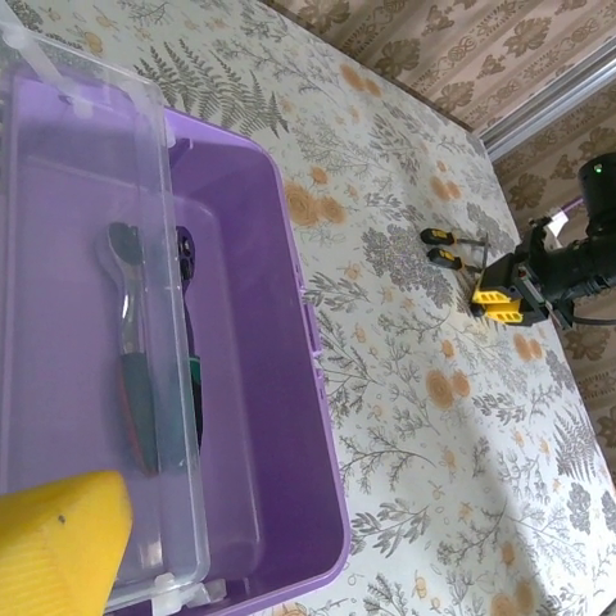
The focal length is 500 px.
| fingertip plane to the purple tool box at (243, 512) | 14 cm |
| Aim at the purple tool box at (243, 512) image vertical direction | down |
